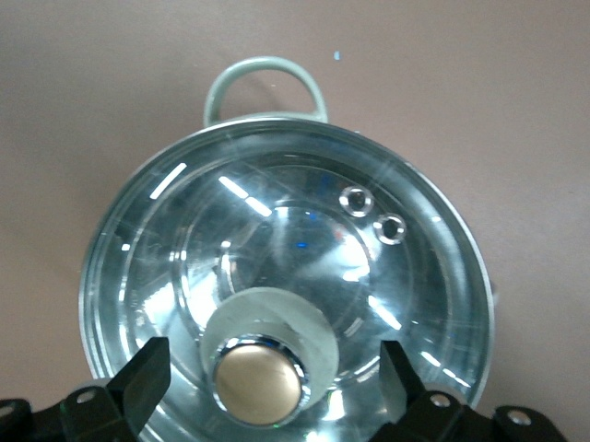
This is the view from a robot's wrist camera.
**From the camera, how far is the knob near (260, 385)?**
14.4 centimeters

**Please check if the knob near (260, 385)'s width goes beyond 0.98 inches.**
yes

